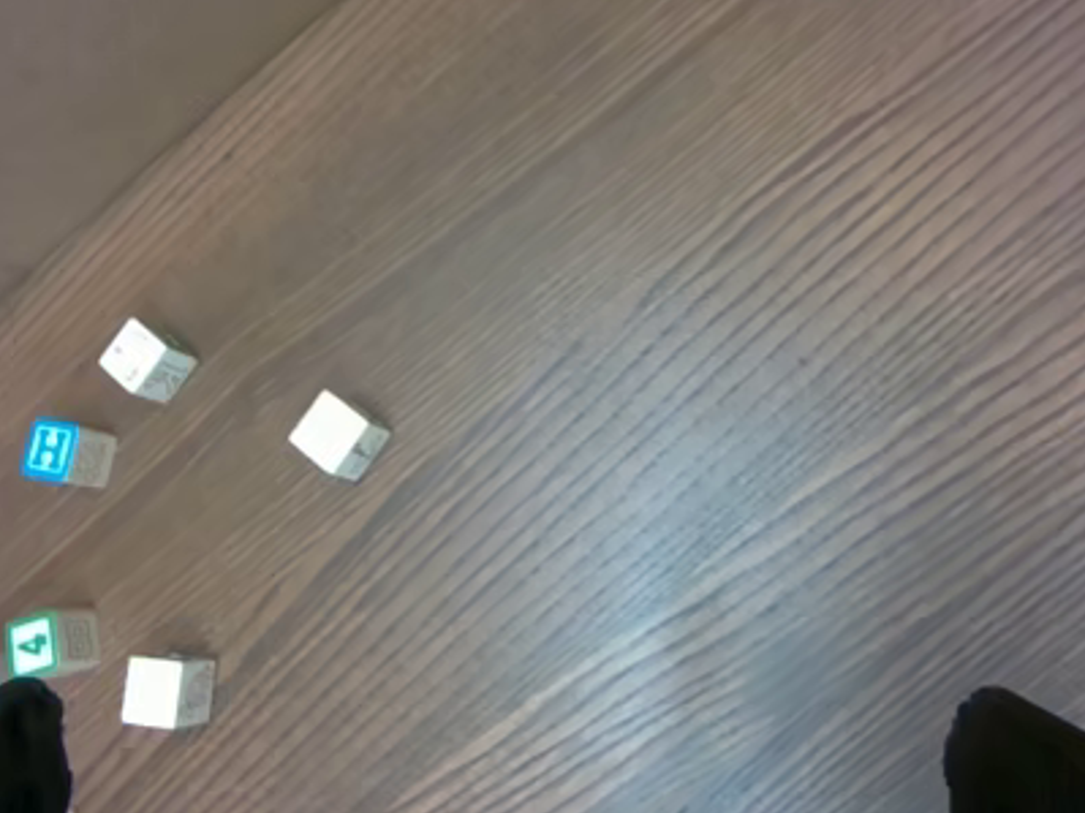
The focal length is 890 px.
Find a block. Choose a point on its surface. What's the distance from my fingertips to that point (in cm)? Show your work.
Where the fingertips would meet: at (525, 731), depth ≈ 9.5 cm
Block: at (338, 436), depth ≈ 42.0 cm
Forward = object depth − fingertip depth = 42.0 − 9.5 = 32.5 cm
Right of the fingertips ≈ -9.0 cm
Down from the fingertips ≈ -2.1 cm
Straight-line distance = √(forward² + right² + down²) = √(32.5² + (-9.0)² + (-2.1)²) = 33.8 cm
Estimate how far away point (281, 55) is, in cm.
51.0
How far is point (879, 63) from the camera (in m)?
0.41
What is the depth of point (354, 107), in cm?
48.9
